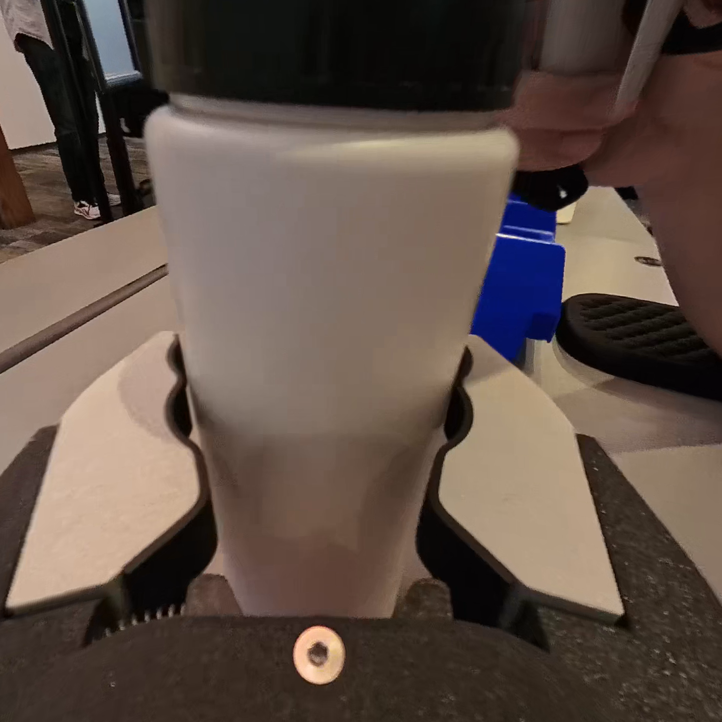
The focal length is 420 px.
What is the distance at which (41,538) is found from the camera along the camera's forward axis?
0.061m

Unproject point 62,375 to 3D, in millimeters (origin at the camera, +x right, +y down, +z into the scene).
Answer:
(-219, 10, 288)

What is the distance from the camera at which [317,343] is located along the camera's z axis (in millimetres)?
75

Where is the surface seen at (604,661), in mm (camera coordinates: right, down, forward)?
(30, 37, 56)

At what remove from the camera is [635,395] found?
33.8 cm

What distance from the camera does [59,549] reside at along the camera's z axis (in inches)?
2.36

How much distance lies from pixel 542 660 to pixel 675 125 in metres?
0.201

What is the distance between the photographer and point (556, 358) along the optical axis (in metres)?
0.368

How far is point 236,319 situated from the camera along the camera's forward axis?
0.076 meters

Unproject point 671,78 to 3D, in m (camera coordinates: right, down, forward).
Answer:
(0.106, -0.099, 0.158)

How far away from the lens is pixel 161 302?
0.387 meters

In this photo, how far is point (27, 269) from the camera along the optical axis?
1.380ft

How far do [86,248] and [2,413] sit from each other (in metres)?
0.298

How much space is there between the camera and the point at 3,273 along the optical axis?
0.406 m

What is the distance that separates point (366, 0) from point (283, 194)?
0.025m

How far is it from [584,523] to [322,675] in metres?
0.049

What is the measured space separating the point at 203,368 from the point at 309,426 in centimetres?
2.6

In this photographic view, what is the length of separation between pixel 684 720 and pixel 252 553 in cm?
9.1
